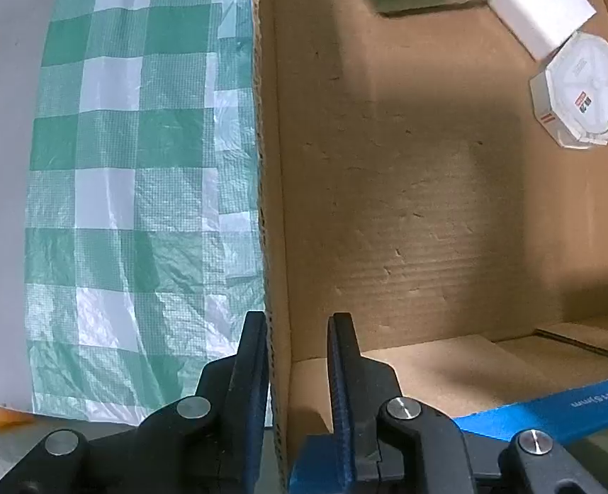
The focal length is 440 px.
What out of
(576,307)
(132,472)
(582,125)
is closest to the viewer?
(132,472)

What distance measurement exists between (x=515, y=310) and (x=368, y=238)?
86 millimetres

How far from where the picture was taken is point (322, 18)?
0.650ft

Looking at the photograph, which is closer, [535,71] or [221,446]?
[221,446]

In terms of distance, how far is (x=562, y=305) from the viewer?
202 mm

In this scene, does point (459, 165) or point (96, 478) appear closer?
point (96, 478)

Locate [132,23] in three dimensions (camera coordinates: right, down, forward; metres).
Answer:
(-0.091, -0.117, 0.196)

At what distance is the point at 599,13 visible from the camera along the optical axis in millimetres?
201

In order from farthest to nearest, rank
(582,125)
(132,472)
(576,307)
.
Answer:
(576,307), (582,125), (132,472)

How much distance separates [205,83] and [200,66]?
10 millimetres

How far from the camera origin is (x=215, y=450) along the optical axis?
74 millimetres

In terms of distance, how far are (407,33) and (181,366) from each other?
0.657 ft

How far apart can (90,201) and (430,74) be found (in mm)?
182

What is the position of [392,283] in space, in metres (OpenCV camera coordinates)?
(0.041, 0.017, 0.200)

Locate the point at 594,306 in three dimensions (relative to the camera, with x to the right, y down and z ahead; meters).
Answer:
(0.163, 0.037, 0.203)

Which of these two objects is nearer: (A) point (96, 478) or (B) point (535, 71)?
(A) point (96, 478)

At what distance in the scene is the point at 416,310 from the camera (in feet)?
0.656

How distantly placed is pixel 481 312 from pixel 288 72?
0.495ft

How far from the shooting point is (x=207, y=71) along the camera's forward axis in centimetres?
19.7

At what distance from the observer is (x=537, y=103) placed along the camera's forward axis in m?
0.195

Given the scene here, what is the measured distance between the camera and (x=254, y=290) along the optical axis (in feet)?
0.651

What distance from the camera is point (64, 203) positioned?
19.6cm

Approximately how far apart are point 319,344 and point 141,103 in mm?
146
